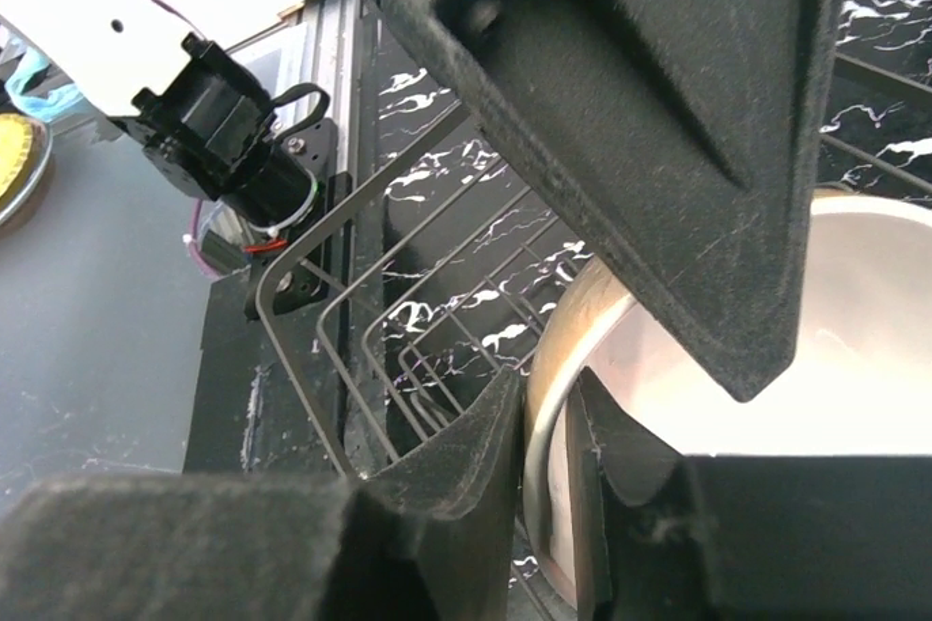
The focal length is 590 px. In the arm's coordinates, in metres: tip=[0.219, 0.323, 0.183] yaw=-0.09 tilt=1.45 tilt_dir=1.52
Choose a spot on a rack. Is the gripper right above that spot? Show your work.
Rack: at (432, 379)
Going straight down, the gripper lands at: (643, 512)
Gap right in the image ≈ -0.123 m
Gap up in the image ≈ 0.089 m
Image right, in the arm's axes = (cos(yaw), sin(yaw)) = (cos(-0.09), sin(-0.09)) = (0.996, -0.090)
Image up, in the arm's axes = (-sin(yaw), cos(yaw)) = (0.090, 0.996)
Move = gap right × image right + gap up × image up = -0.123 × (0.996, -0.090) + 0.089 × (0.090, 0.996) = (-0.114, 0.100) m
New position = tip + move = (0.219, 0.323) + (-0.114, 0.100) = (0.105, 0.423) m
Length of the move = √((-0.114)² + 0.100²) = 0.152 m
Lined up (within 0.02 m)? 0.152 ≥ 0.02, so no
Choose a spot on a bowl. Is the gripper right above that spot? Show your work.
Bowl: at (900, 382)
Going straight down, the gripper lands at: (643, 512)
Gap right in the image ≈ 0.094 m
Gap up in the image ≈ -0.001 m
Image right, in the arm's axes = (cos(yaw), sin(yaw)) = (cos(-0.09), sin(-0.09)) = (0.996, -0.090)
Image up, in the arm's axes = (-sin(yaw), cos(yaw)) = (0.090, 0.996)
Move = gap right × image right + gap up × image up = 0.094 × (0.996, -0.090) + (-0.001) × (0.090, 0.996) = (0.094, -0.009) m
New position = tip + move = (0.219, 0.323) + (0.094, -0.009) = (0.313, 0.314) m
Length of the move = √(0.094² + (-0.009)²) = 0.094 m
Lined up (within 0.02 m)? 0.094 ≥ 0.02, so no
